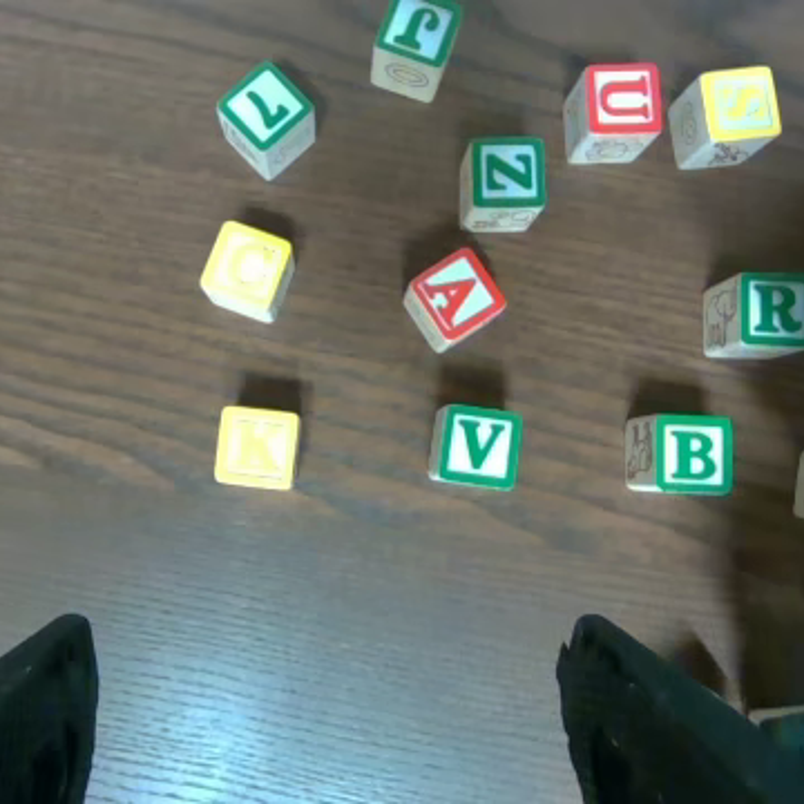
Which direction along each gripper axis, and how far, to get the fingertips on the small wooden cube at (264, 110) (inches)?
You'd move 0.9 in to the left, 1.9 in up and 9.8 in forward.
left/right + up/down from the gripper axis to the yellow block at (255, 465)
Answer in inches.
The sideways and vertical offset from the gripper's axis to the yellow block at (255, 465) is 1.0 in to the left and 2.9 in down.
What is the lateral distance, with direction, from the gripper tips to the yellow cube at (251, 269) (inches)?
1.1 in to the left, more or less.
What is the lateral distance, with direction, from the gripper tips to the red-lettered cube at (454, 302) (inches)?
2.1 in to the right, more or less.
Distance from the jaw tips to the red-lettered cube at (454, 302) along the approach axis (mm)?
About 206 mm, forward only.
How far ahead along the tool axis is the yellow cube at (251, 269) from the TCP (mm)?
Approx. 214 mm.
